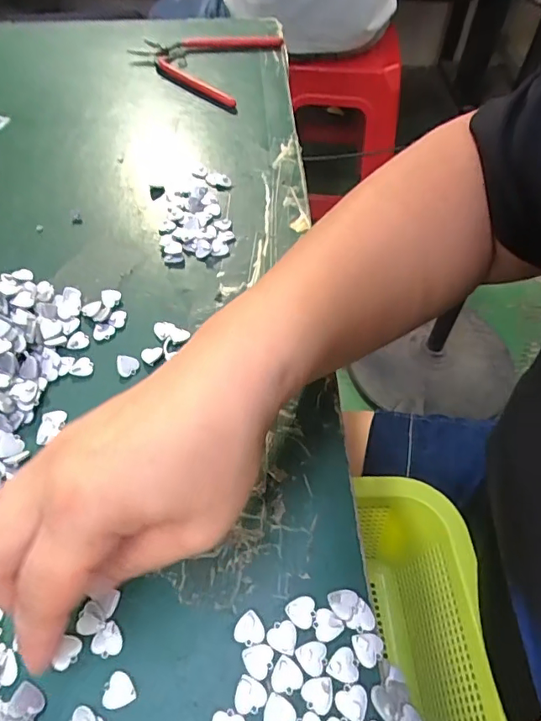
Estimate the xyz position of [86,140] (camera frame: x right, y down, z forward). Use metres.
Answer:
(-0.148, -0.177, 0.408)

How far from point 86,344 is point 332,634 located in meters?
0.20

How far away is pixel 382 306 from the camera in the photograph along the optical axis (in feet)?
0.78

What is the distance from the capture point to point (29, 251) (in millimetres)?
337

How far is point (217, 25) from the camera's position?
53.8cm

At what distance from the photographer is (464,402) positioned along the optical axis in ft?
3.59

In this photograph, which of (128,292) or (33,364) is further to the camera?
(128,292)

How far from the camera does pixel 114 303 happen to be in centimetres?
31.0

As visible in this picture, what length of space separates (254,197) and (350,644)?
0.30 meters

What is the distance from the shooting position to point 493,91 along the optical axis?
202.3 centimetres

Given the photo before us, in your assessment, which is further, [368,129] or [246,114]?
[368,129]

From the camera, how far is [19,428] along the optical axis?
261 mm

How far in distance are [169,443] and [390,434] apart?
0.836 feet

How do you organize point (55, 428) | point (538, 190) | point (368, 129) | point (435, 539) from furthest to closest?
point (368, 129)
point (435, 539)
point (55, 428)
point (538, 190)

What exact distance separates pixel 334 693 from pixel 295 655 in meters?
0.02

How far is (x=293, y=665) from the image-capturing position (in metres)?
0.20

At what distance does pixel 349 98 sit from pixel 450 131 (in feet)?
3.03

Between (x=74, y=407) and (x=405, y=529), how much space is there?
206mm

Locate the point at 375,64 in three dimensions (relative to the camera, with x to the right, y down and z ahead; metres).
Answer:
(0.213, -0.599, 1.028)

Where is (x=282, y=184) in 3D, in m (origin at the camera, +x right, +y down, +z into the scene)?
(0.009, -0.133, 0.383)

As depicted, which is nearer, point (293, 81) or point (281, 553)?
point (281, 553)

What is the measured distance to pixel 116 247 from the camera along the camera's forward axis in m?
0.34

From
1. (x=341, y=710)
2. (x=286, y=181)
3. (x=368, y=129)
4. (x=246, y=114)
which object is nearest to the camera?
(x=341, y=710)
